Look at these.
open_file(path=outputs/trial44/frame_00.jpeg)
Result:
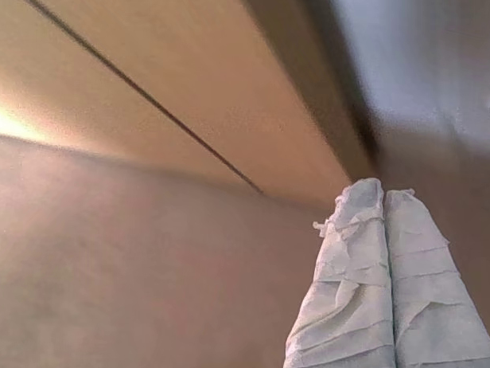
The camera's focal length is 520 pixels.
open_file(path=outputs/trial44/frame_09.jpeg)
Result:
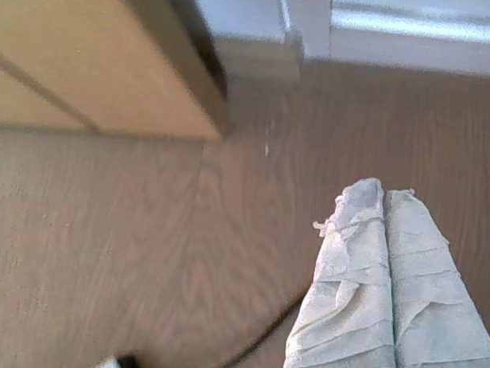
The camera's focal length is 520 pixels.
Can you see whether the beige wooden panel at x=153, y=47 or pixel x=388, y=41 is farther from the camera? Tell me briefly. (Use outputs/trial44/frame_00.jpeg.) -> pixel x=388, y=41
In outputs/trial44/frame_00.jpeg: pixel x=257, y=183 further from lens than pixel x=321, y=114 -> yes
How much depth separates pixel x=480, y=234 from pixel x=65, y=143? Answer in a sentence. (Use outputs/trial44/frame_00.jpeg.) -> Pixel x=65, y=143 is farther by 0.238 m.
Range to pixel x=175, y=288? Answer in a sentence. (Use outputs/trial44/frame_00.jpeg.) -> I'd say 0.745 m.
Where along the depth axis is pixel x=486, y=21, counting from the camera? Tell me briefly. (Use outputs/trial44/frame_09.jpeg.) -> About 0.586 m from the camera.
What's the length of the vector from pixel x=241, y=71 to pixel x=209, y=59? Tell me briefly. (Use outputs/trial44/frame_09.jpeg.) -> Somewhere around 0.050 m.
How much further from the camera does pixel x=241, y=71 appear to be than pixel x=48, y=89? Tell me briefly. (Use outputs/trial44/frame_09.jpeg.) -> Roughly 0.134 m farther from the camera.
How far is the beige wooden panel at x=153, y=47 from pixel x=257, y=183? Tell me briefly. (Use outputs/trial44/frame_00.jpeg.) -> Just about 0.328 m.
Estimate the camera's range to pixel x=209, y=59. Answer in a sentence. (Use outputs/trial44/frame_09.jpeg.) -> Its depth is about 0.655 m.
